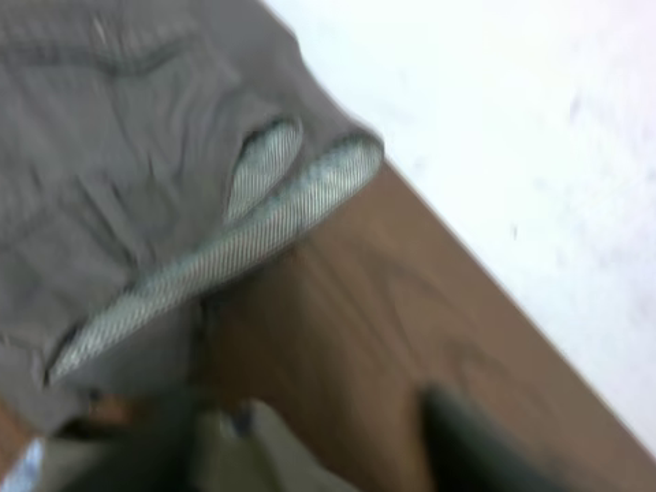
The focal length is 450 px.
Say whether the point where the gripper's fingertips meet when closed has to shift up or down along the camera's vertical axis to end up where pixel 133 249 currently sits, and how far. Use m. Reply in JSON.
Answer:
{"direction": "up", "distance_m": 0.032}

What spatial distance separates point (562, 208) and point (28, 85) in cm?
33.8

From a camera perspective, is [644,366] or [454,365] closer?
[454,365]

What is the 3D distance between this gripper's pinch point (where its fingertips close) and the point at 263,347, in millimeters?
156

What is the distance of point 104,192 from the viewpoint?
0.186 metres

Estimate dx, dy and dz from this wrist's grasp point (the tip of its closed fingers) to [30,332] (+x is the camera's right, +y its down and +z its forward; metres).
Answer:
(-0.093, -0.005, 0.045)

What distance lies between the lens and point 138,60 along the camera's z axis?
0.235 meters

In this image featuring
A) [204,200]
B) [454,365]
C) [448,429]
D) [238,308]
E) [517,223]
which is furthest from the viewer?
[517,223]

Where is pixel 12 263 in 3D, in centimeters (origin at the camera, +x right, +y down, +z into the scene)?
(-10.9, 0.6, 14.8)

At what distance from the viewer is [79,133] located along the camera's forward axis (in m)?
0.188

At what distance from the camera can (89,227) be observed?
17.3cm

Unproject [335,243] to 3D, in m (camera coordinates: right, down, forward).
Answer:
(0.005, -0.001, 0.313)

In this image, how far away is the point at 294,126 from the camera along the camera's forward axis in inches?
9.46

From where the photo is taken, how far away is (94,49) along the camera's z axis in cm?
21.6

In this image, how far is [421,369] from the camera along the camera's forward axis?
1.002ft

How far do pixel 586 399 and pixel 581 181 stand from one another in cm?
20.6

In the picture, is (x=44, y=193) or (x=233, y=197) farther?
(x=233, y=197)

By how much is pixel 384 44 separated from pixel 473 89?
0.075 meters

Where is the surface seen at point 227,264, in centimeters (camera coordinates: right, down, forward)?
(-4.9, 0.9, 21.5)

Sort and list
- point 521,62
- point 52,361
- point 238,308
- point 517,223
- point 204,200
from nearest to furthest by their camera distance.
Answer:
point 52,361 < point 204,200 < point 238,308 < point 521,62 < point 517,223

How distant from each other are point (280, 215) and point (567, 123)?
0.207 metres

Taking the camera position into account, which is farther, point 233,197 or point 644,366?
point 644,366

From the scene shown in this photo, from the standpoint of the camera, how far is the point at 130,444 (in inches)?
2.60

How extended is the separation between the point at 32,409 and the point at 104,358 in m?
0.030

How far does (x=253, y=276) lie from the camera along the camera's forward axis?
26.3cm

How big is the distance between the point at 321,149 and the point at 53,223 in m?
0.139

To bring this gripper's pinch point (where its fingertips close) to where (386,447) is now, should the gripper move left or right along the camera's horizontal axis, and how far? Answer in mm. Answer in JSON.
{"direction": "right", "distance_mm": 39}
